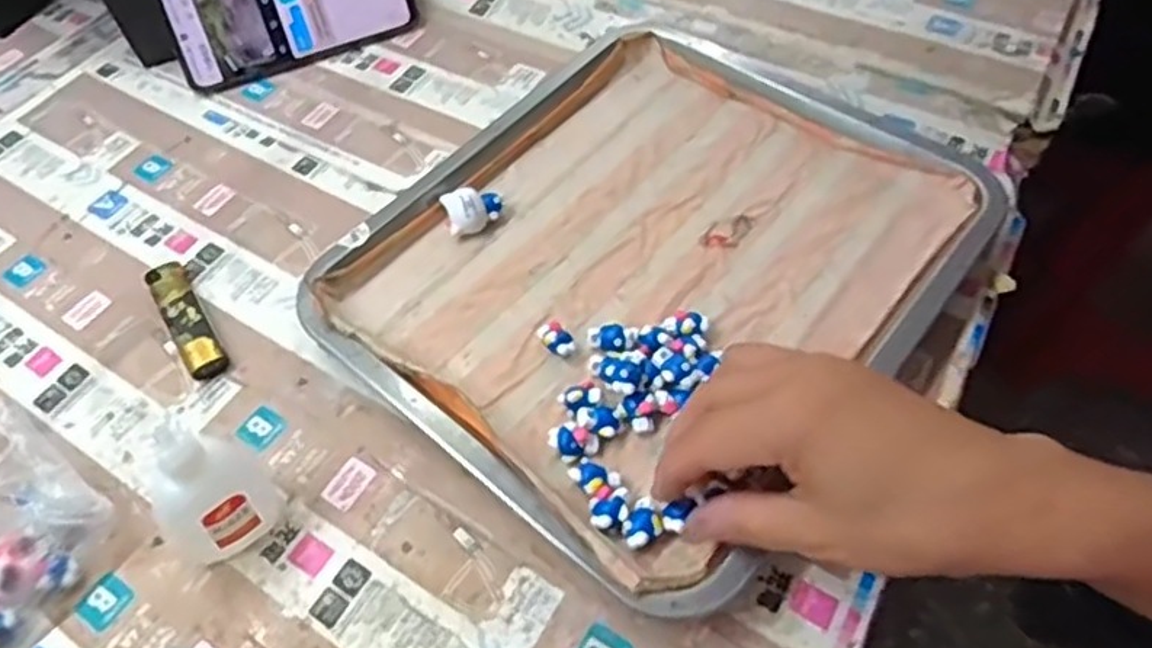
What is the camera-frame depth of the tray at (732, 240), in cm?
47.3
